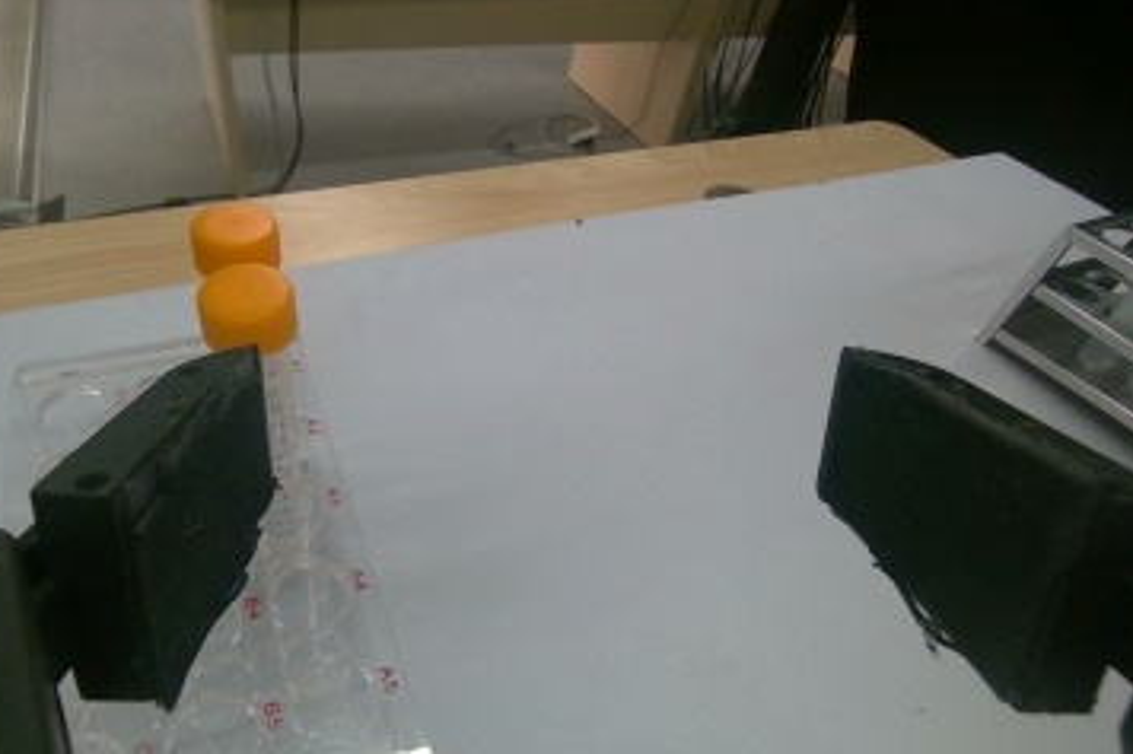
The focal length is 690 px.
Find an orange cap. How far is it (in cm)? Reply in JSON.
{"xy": [246, 297], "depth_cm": 14.9}
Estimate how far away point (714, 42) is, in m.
1.696
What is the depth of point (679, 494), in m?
0.275
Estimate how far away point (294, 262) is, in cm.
38.6
